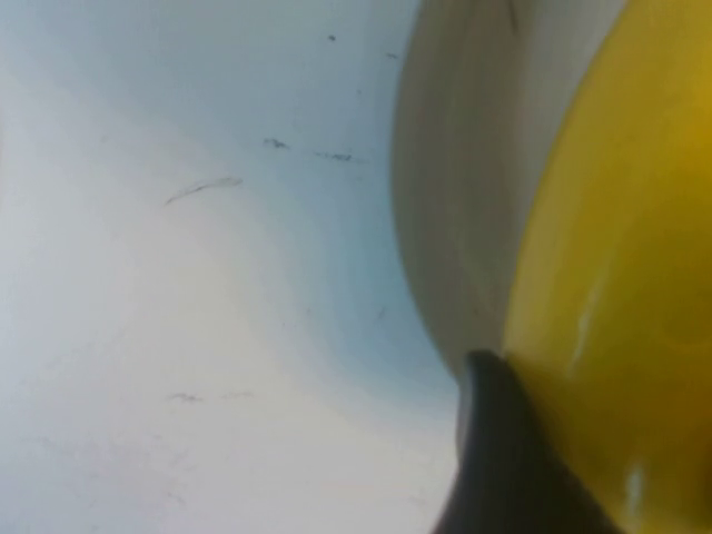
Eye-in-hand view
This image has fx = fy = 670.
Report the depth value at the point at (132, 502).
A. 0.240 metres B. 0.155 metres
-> A.
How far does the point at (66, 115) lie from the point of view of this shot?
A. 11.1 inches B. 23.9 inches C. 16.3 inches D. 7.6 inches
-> D.
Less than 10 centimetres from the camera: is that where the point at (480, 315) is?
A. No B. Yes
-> A.
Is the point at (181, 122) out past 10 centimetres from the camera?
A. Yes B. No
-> A.
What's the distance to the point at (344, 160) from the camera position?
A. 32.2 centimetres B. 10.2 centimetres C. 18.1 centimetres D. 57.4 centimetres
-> C.
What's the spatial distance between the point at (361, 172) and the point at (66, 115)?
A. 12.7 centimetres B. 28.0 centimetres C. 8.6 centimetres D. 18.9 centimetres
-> C.
